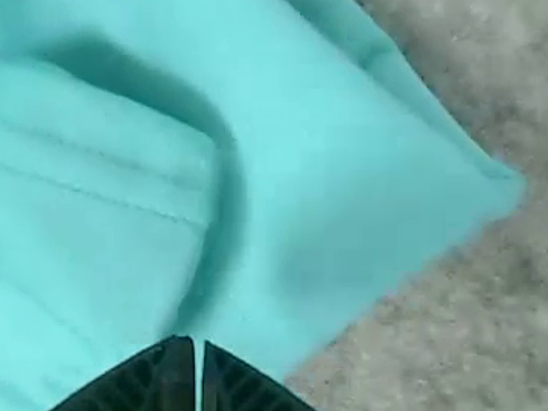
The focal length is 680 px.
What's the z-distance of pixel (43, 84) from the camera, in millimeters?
141mm
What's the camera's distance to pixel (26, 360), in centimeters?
17.2cm
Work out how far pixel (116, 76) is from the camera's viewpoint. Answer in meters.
0.148m
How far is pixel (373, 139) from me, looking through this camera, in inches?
5.7in
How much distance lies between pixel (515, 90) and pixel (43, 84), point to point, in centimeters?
10.1cm
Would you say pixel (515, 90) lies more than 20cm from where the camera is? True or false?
False
